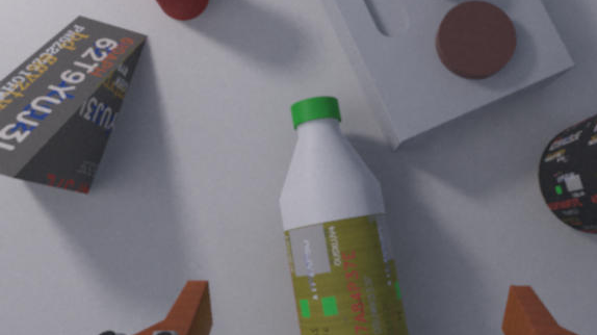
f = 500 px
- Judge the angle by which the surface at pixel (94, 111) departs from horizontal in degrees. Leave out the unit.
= 90
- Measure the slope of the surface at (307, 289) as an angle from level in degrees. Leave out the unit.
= 46
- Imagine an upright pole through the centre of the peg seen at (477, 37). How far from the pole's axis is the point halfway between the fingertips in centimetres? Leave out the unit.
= 16.5
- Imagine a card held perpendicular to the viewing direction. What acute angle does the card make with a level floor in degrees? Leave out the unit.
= 9
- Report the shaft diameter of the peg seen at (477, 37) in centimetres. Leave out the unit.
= 4.7
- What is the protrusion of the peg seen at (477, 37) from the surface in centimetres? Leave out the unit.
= 0.9
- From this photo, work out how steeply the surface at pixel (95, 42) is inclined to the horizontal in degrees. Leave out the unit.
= 35
